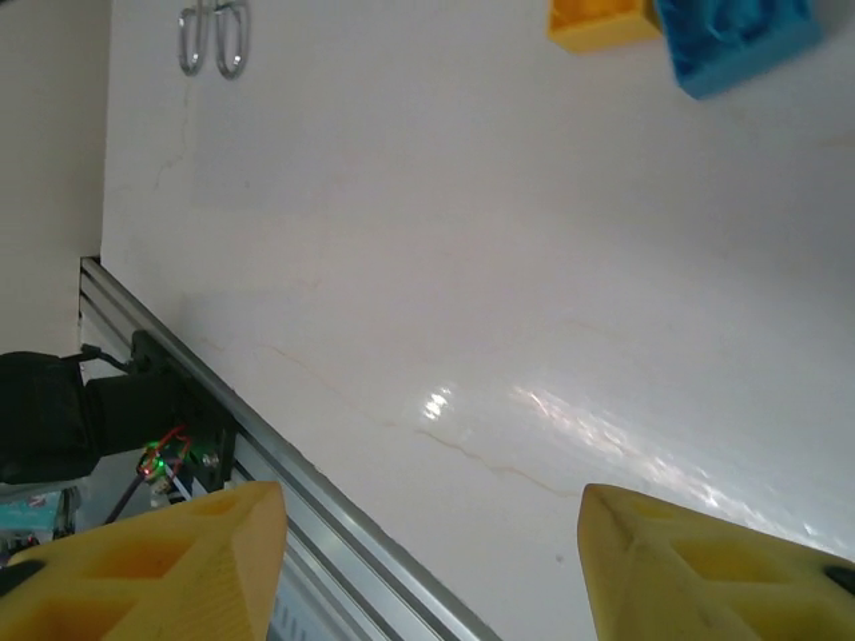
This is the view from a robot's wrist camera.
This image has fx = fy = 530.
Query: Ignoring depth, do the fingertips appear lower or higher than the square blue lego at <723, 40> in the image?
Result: Lower.
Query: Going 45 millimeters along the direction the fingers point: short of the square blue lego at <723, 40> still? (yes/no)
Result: Yes.
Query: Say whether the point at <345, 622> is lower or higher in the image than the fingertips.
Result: Lower.
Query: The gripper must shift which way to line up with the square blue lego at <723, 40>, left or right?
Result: Right.
